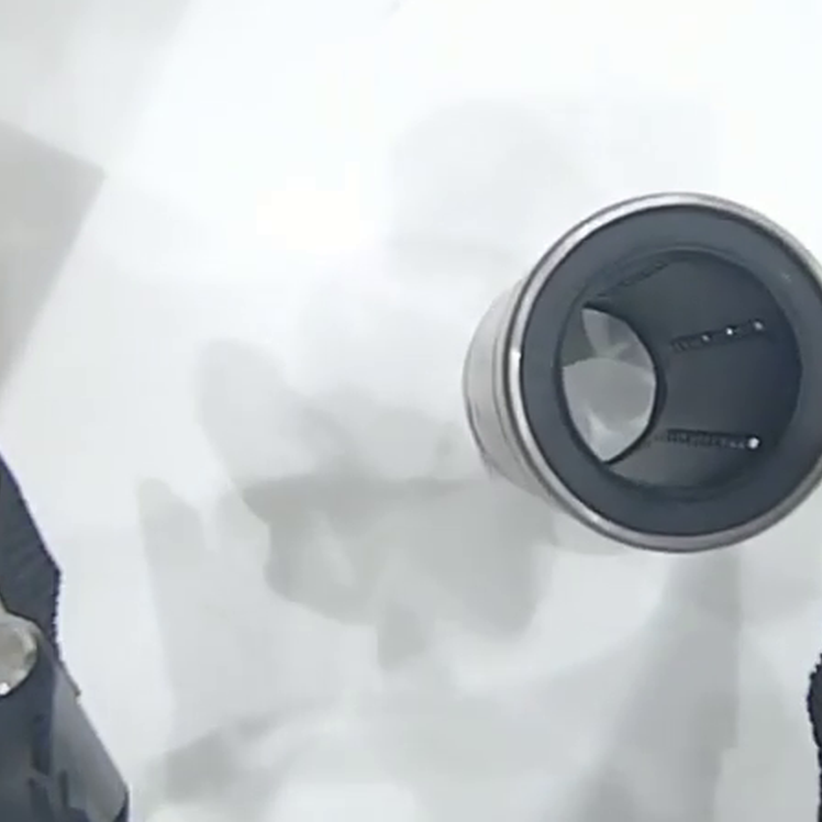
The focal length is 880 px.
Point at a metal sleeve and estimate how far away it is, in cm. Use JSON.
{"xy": [670, 377], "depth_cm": 17.9}
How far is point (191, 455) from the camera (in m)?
0.19
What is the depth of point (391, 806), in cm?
18.8
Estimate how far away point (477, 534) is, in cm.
19.0
